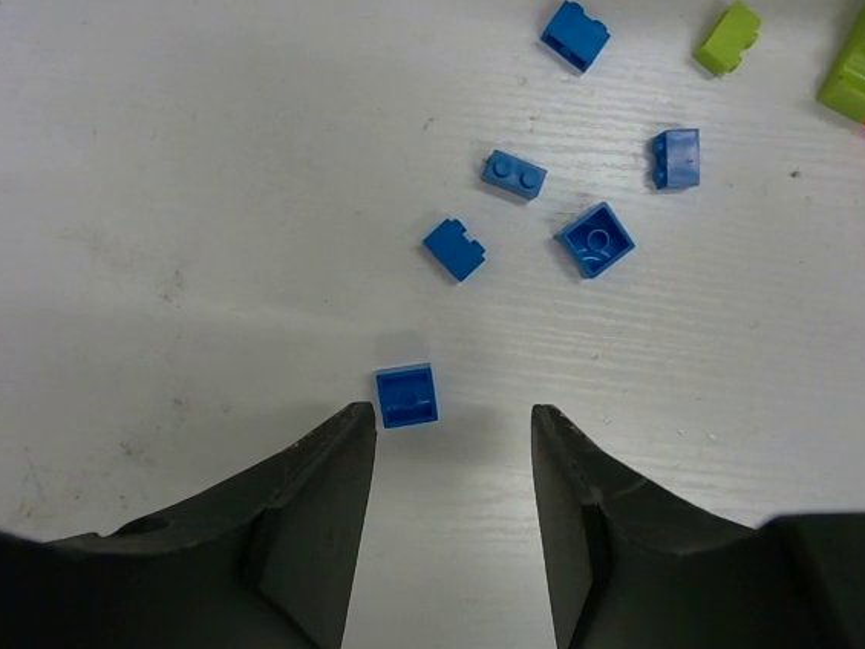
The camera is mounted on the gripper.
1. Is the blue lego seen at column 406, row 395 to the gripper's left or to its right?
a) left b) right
a
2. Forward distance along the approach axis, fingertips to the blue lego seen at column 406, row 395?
0.017m.
